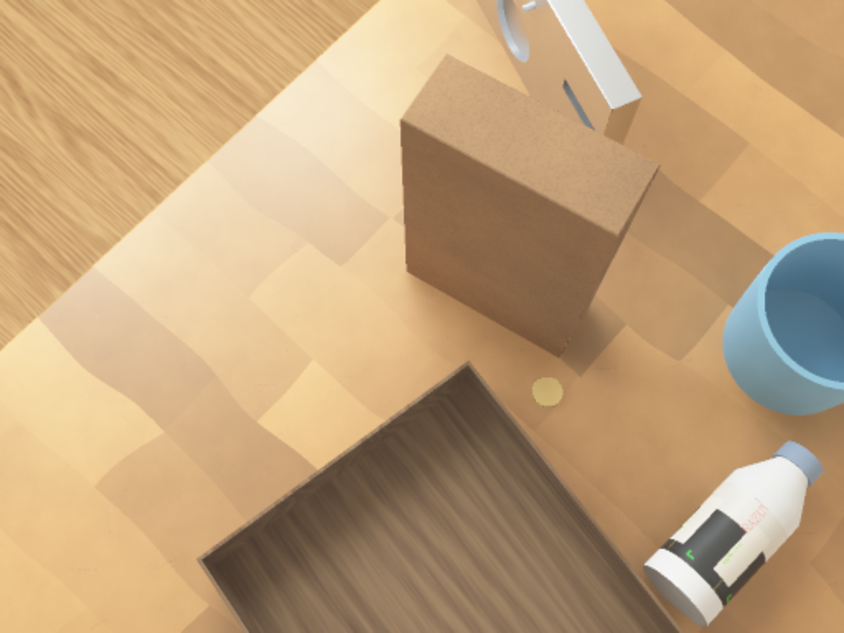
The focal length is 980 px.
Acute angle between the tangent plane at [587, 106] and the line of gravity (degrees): 4 deg
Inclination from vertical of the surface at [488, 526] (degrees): 90 deg
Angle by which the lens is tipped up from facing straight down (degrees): 18 deg
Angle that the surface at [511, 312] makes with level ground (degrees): 90 deg
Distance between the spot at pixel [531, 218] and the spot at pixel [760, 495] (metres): 0.25 m
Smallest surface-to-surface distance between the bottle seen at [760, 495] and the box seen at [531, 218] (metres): 0.14 m
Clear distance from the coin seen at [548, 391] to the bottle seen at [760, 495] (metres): 0.12 m
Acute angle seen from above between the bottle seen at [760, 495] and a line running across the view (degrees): 43 deg
